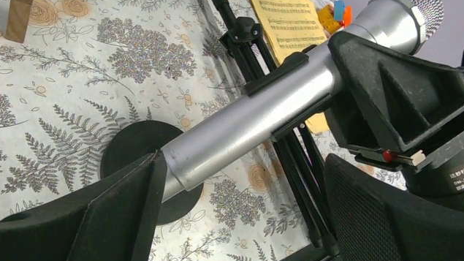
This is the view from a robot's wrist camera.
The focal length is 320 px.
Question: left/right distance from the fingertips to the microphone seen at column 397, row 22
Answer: 0.100 m to the right

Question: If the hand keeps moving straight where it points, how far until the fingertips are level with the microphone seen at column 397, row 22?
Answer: 0.097 m

